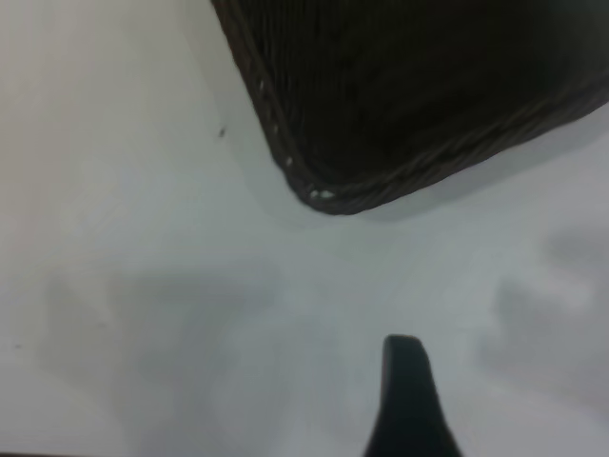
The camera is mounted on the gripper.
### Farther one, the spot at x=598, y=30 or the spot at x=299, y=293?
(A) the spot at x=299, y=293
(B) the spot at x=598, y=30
(A) the spot at x=299, y=293

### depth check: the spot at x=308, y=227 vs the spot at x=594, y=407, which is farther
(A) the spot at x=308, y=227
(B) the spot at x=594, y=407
(A) the spot at x=308, y=227

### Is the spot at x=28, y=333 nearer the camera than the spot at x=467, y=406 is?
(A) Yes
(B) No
(B) No

